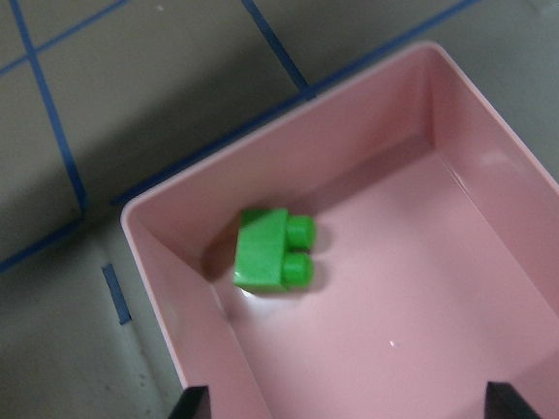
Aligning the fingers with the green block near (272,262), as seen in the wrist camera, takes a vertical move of 14 mm up.
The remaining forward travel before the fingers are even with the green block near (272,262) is 188 mm.
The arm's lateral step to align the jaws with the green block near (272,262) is 43 mm left.
